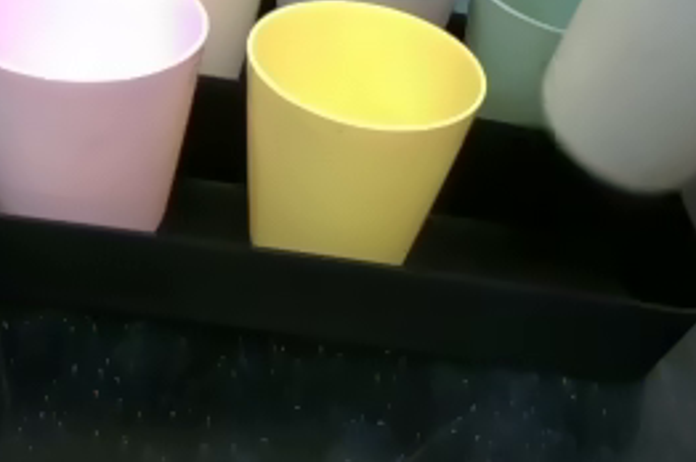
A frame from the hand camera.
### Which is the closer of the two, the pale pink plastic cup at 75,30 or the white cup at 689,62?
white cup

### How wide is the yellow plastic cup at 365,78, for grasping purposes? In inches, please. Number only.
2.6

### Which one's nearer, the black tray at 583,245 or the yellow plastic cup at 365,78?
yellow plastic cup

